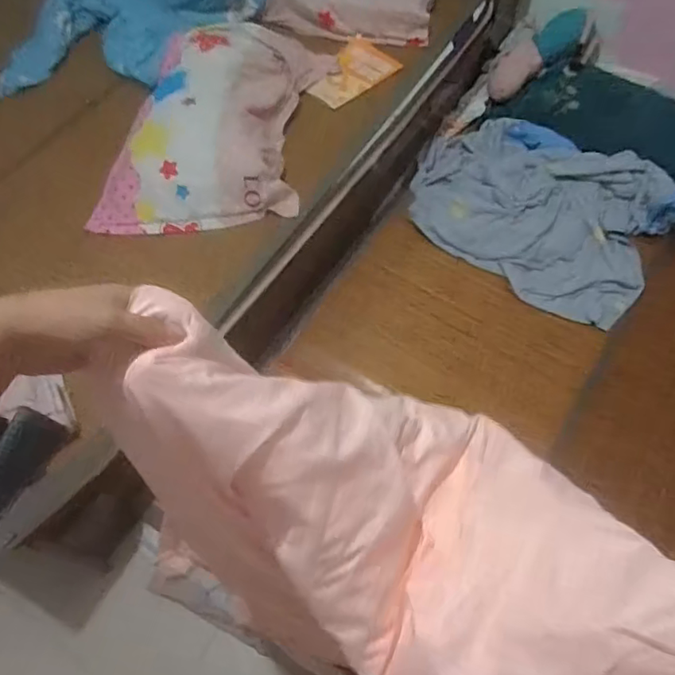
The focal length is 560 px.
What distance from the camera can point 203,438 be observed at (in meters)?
0.382

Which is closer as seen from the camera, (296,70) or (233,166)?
(233,166)

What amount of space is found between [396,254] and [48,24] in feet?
3.900

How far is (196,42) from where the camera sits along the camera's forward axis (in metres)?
1.388

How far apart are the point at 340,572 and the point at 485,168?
4.785ft

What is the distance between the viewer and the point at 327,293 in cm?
151.4

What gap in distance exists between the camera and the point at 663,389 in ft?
4.878

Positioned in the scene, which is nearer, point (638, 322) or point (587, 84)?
point (638, 322)

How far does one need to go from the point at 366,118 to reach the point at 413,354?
654 mm

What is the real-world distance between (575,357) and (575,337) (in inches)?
2.29

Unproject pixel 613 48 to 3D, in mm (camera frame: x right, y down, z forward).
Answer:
(909, -951, 1916)

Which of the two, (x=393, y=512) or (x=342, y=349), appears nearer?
(x=393, y=512)

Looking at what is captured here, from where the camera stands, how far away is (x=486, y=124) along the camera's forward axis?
5.947ft

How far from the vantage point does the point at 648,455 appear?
145.7cm

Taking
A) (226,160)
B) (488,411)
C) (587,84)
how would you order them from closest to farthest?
(226,160) < (488,411) < (587,84)

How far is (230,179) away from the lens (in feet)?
4.117

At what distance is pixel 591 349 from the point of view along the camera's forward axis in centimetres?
147.2

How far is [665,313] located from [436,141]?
0.839m

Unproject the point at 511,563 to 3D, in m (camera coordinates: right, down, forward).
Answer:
(0.156, 0.203, 0.493)

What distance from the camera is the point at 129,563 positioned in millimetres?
1248

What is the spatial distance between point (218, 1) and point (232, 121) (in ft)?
1.811

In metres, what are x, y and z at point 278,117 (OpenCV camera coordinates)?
(-0.148, -0.548, 1.420)

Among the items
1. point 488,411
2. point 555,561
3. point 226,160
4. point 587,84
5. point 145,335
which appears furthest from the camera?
point 587,84
